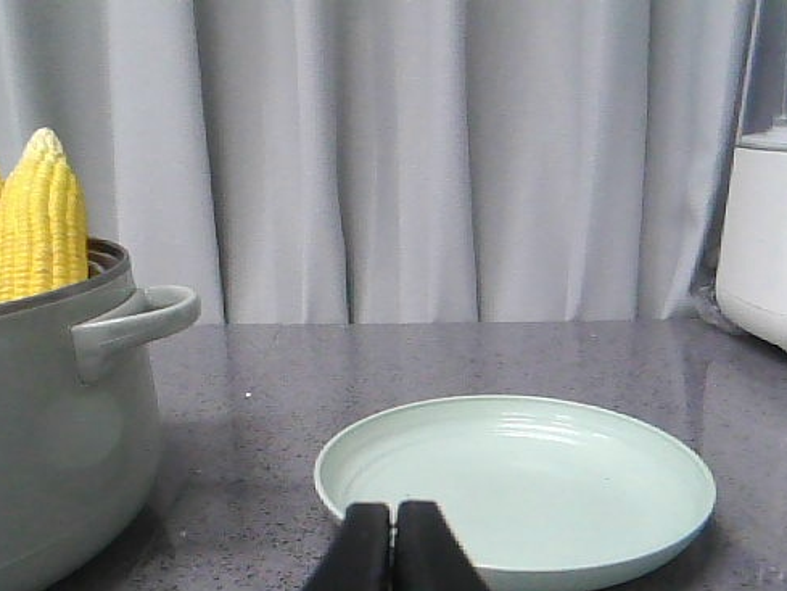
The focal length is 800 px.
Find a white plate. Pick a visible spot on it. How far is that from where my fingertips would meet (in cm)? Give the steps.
Where the fingertips would meet: at (395, 561), depth ≈ 12.0 cm
White plate: at (564, 498), depth ≈ 41.9 cm
Forward = object depth - fingertip depth = 41.9 - 12.0 = 29.9 cm
Right of the fingertips ≈ 8.8 cm
Down from the fingertips ≈ 4.1 cm
Distance = √(forward² + right² + down²) = √(29.9² + 8.8² + 4.1²) = 31.4 cm
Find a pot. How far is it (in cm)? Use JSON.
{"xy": [20, 409], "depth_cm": 30.9}
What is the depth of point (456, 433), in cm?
49.0
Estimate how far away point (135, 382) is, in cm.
37.0
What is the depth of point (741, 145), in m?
0.680
